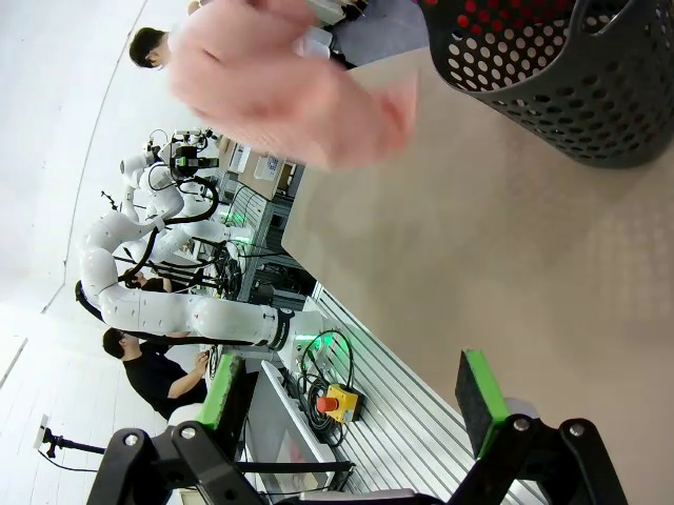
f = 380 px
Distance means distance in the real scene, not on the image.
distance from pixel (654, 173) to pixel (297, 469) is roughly 80.3 cm
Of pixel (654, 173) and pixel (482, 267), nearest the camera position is pixel (654, 173).
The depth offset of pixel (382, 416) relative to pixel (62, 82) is -201.2 cm.
